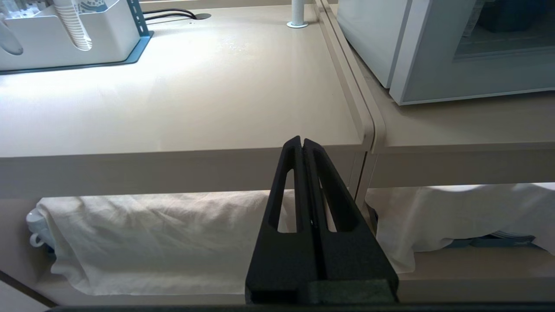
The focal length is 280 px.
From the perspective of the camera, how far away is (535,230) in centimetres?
72.2

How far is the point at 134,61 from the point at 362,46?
1.586ft

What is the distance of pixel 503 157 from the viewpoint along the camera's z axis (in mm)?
412

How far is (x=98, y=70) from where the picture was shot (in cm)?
59.7

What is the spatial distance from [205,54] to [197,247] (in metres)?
0.479

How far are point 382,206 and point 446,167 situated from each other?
37.9cm

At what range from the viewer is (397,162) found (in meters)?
0.419

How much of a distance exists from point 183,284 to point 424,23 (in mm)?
781

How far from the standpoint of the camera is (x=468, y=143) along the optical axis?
1.296 feet

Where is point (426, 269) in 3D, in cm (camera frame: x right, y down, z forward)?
(40.6, 29.7, 76.4)

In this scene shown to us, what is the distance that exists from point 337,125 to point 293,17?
1.440 ft

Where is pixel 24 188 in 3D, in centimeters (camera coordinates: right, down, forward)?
(-40.7, 4.7, 45.7)

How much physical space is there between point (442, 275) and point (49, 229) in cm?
104.0

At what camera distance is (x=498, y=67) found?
417 millimetres

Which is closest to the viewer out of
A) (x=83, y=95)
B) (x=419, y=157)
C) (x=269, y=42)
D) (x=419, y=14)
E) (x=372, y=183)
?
(x=419, y=14)

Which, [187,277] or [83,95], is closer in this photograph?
[83,95]

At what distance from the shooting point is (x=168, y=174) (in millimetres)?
434

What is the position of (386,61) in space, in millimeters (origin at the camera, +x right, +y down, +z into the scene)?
(178, -160, 461)

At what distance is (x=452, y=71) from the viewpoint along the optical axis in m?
0.410

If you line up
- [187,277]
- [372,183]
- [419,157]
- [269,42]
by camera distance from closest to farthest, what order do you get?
[419,157] < [372,183] < [269,42] < [187,277]

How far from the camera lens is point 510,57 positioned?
410mm

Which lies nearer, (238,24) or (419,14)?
(419,14)

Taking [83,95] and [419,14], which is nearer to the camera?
[419,14]
